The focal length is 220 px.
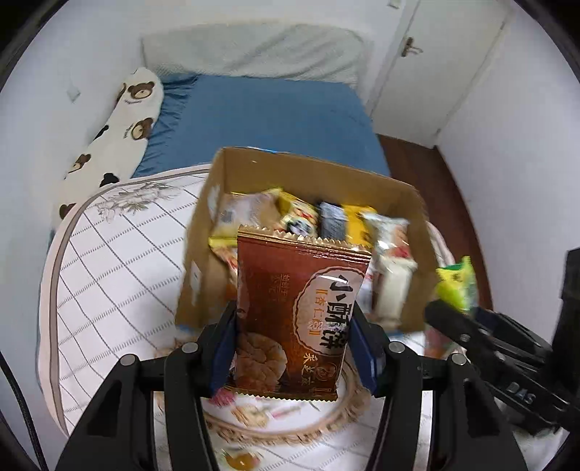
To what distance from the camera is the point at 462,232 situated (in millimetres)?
1433

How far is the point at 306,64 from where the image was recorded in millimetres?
1086

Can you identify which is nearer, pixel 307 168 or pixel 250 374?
pixel 250 374

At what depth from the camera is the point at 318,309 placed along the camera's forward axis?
3.93 inches

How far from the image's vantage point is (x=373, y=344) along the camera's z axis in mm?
79

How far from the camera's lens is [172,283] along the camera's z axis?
282 millimetres

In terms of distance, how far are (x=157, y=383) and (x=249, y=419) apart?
26.2 centimetres

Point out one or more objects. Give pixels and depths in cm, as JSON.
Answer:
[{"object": "blue sheet", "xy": [268, 120], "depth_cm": 96.6}, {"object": "white quilted mattress", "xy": [109, 275], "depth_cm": 25.6}, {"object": "woven round basket", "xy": [290, 428], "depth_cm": 24.3}, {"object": "bear-print bolster", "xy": [120, 127], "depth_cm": 74.1}, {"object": "open cardboard box", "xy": [319, 174], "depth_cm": 33.6}, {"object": "brown biscuit packet", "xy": [297, 312], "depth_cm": 10.0}]

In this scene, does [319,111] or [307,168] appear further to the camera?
[319,111]

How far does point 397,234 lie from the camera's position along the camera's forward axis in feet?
1.090

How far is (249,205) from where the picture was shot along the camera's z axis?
308 millimetres

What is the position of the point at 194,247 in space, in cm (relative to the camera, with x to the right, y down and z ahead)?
(-11.4, 0.4, 24.9)

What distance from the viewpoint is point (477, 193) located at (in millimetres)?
1334

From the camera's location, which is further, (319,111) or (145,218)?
(319,111)

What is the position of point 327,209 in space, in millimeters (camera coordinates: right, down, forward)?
(62, -58, 370)

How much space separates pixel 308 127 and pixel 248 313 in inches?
42.22

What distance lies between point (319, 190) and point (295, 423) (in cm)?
37.2

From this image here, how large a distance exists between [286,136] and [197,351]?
101.3cm
